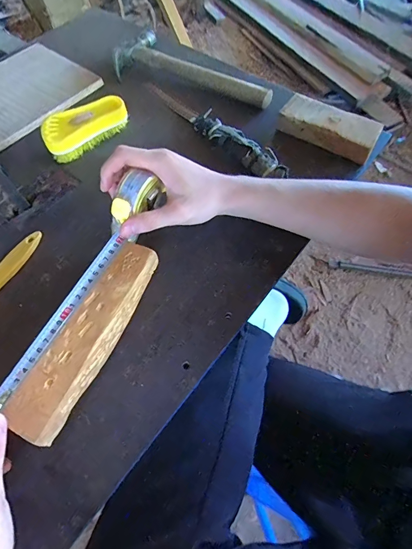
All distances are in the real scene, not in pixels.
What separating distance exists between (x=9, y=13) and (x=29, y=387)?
2.746m

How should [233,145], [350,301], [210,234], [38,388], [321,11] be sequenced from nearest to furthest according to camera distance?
1. [38,388]
2. [210,234]
3. [233,145]
4. [350,301]
5. [321,11]

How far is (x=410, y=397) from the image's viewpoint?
1.527ft

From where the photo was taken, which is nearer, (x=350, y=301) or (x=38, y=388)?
(x=38, y=388)

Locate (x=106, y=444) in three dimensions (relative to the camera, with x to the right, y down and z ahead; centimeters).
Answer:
(-9.2, 15.8, 31.6)

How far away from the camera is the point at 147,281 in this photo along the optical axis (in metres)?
0.372

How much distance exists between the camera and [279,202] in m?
0.375

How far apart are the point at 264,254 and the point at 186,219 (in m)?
0.107

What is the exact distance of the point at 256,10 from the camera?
1839mm

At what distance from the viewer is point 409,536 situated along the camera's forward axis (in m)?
0.385

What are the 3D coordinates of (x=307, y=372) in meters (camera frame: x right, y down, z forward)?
(0.158, 0.153, 0.531)

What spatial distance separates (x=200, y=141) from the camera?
49.5cm

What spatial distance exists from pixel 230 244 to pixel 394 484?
359 millimetres

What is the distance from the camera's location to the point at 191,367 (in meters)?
0.346

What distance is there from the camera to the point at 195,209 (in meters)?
0.361

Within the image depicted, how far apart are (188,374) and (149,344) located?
0.052 meters

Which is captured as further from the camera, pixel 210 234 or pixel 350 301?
pixel 350 301

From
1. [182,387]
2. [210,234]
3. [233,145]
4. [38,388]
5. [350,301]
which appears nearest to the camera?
[38,388]

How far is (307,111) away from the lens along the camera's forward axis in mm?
484

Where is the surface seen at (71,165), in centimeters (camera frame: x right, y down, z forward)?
(-19.0, -15.4, 48.3)

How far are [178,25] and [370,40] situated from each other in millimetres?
859

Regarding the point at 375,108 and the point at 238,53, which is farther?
the point at 238,53

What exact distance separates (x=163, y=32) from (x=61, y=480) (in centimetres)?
156.9
